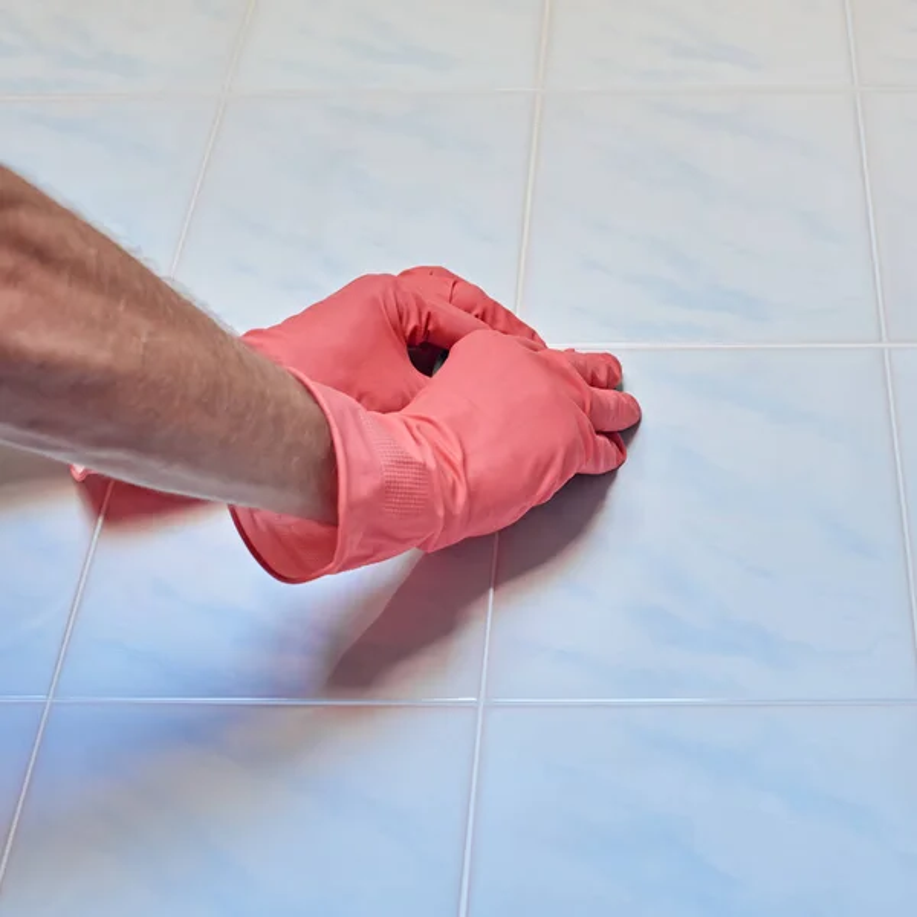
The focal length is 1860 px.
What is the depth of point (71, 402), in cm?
79.8
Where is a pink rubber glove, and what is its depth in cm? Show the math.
Pixel: (352, 355)
Edges: (90, 502), (476, 286)
Size in pixels = √((476 − 90)² + (502 − 286)²) = 442 px
Physical size ≈ 25.0 cm
Depth = focal length × physical size / size in pixels = 1860 × 25.0 / 442 = 105.2 cm
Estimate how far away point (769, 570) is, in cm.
102.9
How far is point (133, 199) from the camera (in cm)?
123.0
